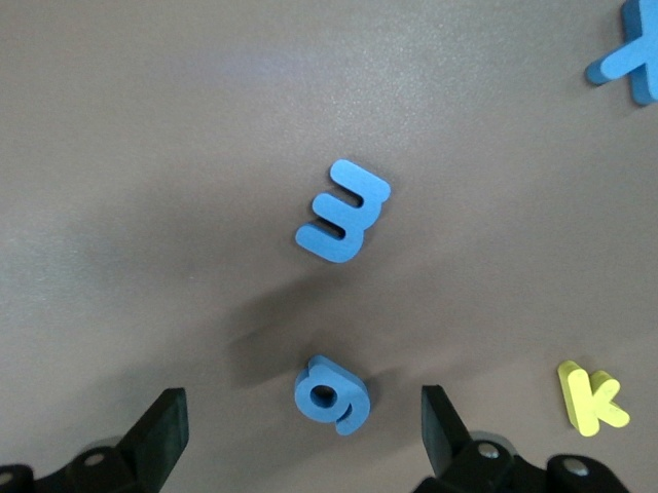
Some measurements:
Prompt: How far into the scene is the small blue letter near (343, 403), counting from the camera? Roughly is fine.
Response: In this image, the depth of the small blue letter near (343, 403) is roughly 6 inches.

Prompt: Does the small blue letter near (343, 403) surpass 0.75 inches in width? (Y/N)
Response: Y

